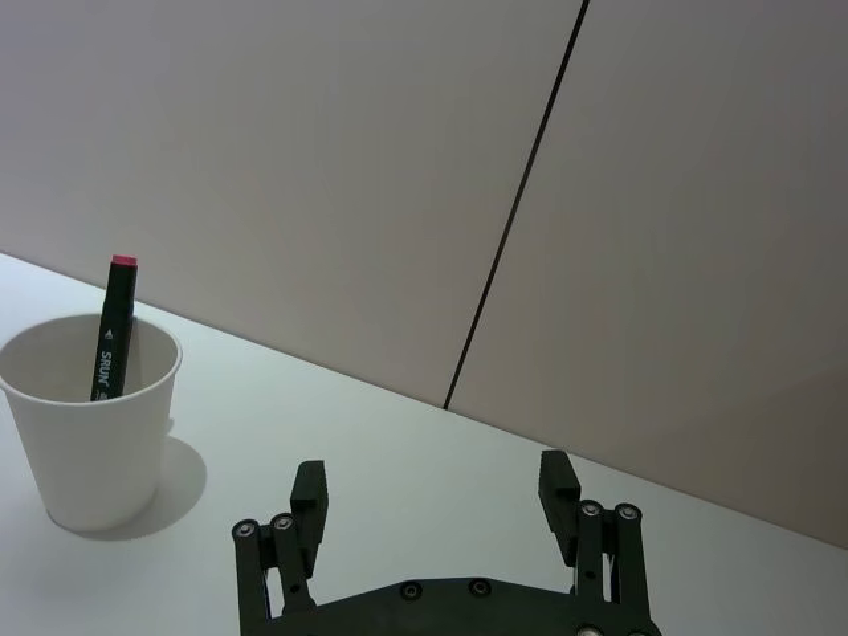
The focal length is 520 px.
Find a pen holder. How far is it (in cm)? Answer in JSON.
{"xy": [93, 451], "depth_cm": 31.0}
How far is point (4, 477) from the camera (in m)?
0.362
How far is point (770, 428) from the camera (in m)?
0.509
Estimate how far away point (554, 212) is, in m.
0.468
